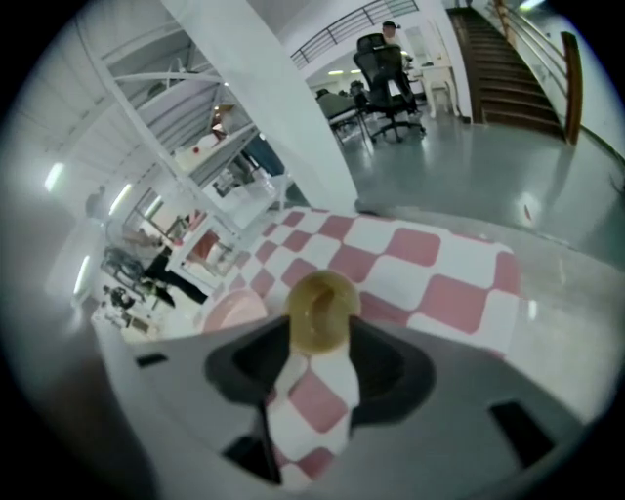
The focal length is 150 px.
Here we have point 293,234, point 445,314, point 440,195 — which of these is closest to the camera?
point 445,314

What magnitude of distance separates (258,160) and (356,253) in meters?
1.822

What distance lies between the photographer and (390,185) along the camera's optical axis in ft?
3.270

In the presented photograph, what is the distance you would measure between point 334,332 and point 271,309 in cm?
14.5

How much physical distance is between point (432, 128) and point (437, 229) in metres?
2.088

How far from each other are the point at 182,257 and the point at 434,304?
140.4cm

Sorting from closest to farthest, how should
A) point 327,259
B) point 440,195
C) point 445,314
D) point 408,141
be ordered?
1. point 445,314
2. point 327,259
3. point 440,195
4. point 408,141

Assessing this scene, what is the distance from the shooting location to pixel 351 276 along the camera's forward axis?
240mm

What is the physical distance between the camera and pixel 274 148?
668 mm

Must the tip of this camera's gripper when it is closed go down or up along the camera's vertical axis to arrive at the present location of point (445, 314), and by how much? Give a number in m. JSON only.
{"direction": "down", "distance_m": 0.034}

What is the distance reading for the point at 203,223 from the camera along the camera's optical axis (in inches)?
37.71

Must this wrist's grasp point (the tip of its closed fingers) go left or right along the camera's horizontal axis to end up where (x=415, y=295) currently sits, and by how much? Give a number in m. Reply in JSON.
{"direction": "right", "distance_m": 0.140}

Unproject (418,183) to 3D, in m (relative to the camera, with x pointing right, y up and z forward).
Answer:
(0.717, 0.436, 0.876)

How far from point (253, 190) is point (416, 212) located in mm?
1325

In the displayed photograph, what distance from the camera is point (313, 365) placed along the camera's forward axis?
174 millimetres

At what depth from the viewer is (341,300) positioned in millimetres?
214

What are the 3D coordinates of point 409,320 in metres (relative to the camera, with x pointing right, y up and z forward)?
(0.117, -0.097, 0.156)

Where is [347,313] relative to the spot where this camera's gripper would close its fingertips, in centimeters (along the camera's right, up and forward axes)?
(5.0, -4.7, 9.1)

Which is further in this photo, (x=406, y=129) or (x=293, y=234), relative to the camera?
(x=406, y=129)

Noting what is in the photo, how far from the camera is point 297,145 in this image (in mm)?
600

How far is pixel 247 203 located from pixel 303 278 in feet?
3.544

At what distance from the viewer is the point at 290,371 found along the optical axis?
0.594ft

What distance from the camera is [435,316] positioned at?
14.2 cm

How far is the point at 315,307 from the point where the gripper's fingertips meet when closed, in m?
0.128

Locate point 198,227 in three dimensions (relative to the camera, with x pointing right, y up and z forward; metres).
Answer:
(-0.927, 0.137, 0.959)

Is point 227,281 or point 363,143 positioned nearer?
point 227,281
